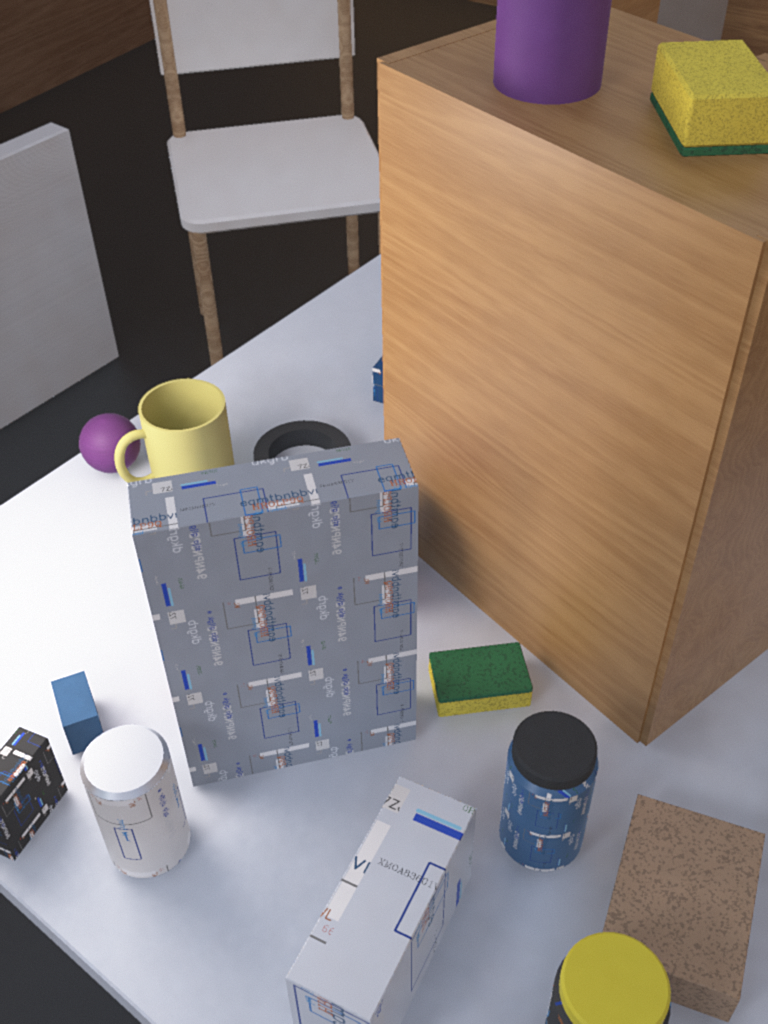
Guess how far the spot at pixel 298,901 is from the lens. about 852 mm
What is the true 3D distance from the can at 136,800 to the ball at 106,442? about 496 mm
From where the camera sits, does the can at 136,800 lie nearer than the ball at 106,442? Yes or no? yes
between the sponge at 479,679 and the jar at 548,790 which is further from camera the sponge
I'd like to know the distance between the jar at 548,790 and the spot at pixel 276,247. about 2388 mm
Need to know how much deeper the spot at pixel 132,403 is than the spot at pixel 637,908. about 1660 mm
